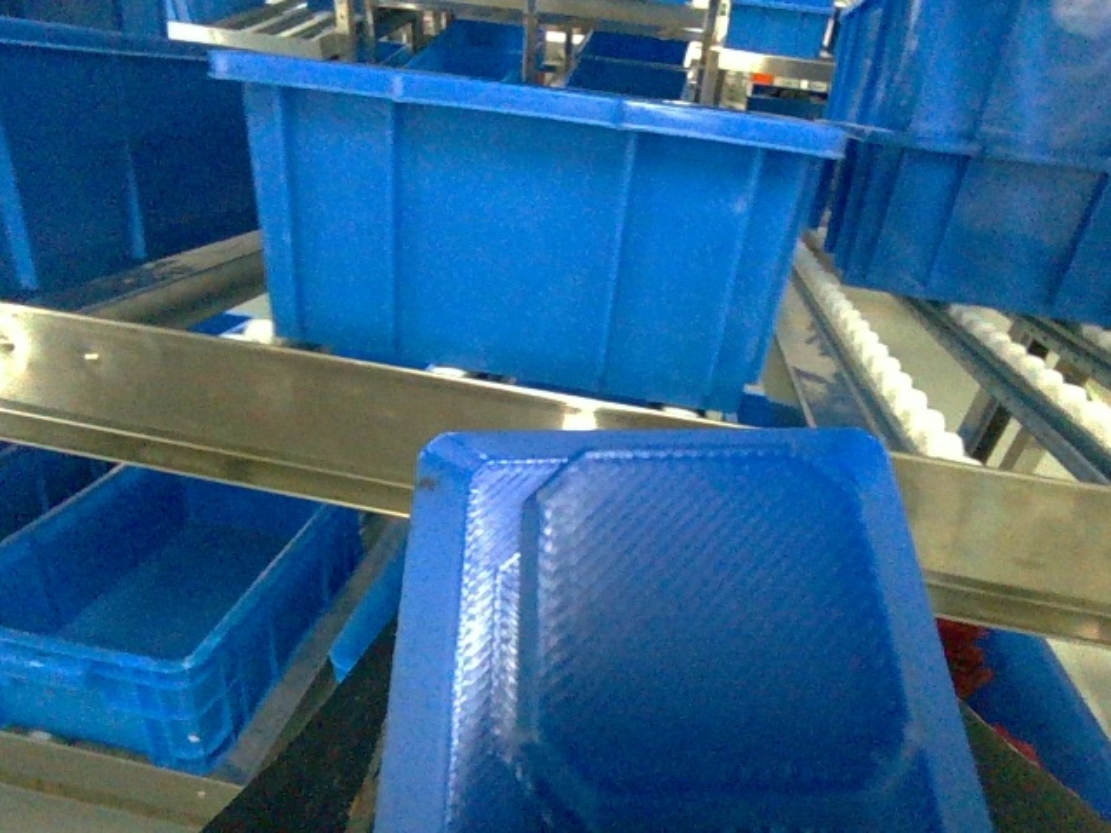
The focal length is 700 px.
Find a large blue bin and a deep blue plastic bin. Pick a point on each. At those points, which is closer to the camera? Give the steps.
Large blue bin: at (561, 238), depth ≈ 38.5 cm
Deep blue plastic bin: at (125, 157), depth ≈ 49.9 cm
Comparison: 38.5 < 49.9
Closer to the camera: large blue bin
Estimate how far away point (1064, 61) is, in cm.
67.2
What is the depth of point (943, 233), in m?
0.756
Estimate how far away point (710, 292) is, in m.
0.387
